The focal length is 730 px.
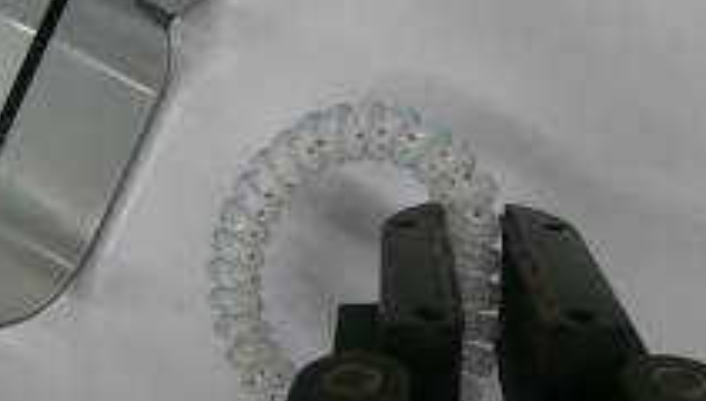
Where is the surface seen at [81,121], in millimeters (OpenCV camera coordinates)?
(-53, -15, 148)

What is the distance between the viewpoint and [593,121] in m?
0.135

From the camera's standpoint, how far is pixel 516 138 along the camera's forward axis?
0.137 metres

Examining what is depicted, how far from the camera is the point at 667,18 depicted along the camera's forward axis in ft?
0.439

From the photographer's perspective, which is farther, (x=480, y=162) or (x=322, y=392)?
(x=480, y=162)

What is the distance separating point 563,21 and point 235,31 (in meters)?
0.063

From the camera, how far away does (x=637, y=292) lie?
0.134m

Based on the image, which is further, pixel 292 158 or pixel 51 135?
pixel 51 135

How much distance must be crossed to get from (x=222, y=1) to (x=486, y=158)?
0.194 ft

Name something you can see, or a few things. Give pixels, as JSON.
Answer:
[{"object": "clear spiral hair tie", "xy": [339, 198]}]

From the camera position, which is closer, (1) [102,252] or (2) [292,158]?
(2) [292,158]

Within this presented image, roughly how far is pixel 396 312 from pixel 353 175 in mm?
66

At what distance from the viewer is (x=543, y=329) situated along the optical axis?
0.244 ft

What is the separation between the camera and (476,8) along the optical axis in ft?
0.454

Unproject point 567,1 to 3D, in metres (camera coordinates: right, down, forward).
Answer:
(0.041, -0.037, 0.136)

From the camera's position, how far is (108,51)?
14.7 cm

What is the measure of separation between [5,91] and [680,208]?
13.3 cm

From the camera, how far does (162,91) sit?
14.6 centimetres
